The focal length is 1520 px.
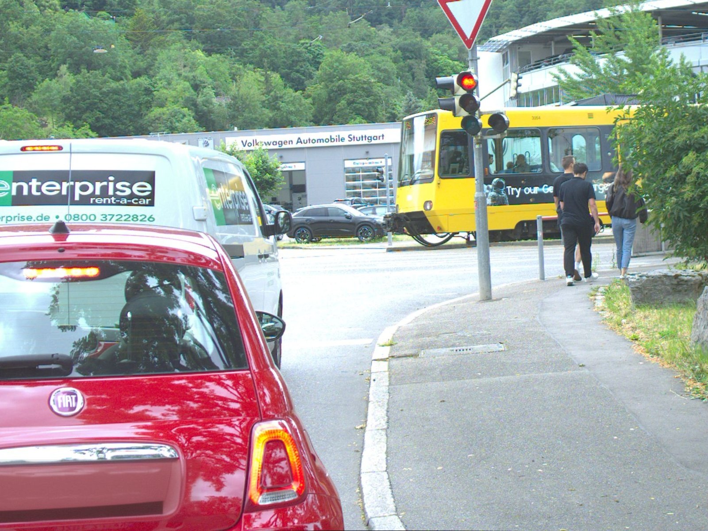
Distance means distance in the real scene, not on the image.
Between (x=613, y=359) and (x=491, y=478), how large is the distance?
4698mm

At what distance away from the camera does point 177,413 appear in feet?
13.9

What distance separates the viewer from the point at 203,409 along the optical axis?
4.30m

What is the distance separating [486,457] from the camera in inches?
344

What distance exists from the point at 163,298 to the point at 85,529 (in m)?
1.22

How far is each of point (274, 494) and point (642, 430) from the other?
213 inches

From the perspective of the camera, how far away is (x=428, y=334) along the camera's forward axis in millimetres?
15457

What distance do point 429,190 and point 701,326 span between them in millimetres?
22924

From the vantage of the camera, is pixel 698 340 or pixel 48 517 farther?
pixel 698 340

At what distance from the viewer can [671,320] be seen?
577 inches

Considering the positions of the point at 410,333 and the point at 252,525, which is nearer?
the point at 252,525

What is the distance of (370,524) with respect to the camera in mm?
7354

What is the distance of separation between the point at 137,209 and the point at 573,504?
3.32 metres

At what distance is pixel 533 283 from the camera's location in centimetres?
2325

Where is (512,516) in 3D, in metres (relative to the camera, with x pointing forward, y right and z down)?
(7.11, 0.75, 1.17)

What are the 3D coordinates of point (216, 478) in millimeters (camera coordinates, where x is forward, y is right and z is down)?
(4193, -379, 584)

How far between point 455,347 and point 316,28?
23568 mm

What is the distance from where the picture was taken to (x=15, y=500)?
13.5ft

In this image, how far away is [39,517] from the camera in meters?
4.11

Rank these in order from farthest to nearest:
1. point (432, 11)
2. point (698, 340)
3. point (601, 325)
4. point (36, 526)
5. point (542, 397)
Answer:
1. point (432, 11)
2. point (601, 325)
3. point (698, 340)
4. point (542, 397)
5. point (36, 526)

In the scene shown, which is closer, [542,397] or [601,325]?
[542,397]

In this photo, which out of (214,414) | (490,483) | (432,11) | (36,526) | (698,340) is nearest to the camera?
(36,526)

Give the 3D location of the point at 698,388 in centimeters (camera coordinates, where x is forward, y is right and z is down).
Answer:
(1048, 239, 85)
